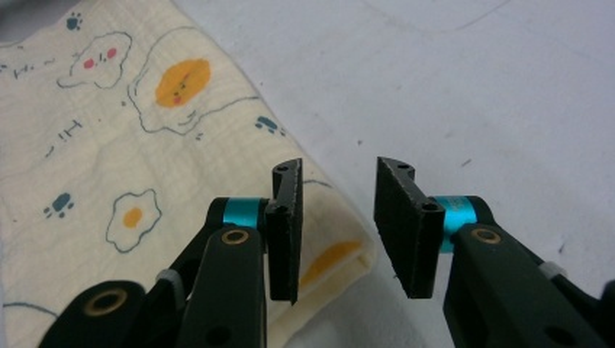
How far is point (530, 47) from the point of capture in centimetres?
14.6

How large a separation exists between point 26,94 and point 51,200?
0.110m

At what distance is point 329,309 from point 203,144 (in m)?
0.095

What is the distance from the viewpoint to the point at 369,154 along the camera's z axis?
0.451ft

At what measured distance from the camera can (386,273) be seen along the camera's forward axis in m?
0.112

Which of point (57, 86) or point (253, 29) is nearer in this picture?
point (253, 29)

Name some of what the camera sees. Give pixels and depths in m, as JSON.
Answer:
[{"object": "cloth", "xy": [109, 145], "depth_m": 0.178}]

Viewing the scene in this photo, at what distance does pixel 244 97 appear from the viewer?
0.523ft

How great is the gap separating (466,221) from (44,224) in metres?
0.194

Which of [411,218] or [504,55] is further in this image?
[504,55]

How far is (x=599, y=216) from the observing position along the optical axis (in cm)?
10.6

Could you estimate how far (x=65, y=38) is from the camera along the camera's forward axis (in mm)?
250

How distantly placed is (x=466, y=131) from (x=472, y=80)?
29mm

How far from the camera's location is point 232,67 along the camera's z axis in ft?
0.578

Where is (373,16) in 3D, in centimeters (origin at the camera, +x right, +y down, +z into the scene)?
(3.8, -9.0, 18.0)

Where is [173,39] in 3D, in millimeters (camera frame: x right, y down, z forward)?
(-86, -86, 202)

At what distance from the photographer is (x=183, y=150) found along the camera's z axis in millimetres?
159

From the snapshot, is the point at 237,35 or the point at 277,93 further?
the point at 237,35
